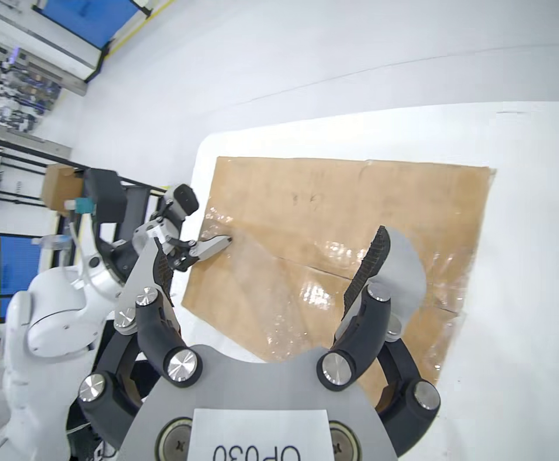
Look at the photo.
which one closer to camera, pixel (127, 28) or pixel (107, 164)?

pixel (107, 164)

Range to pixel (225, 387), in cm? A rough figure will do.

5

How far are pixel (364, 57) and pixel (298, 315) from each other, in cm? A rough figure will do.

132

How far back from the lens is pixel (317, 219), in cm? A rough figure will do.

23

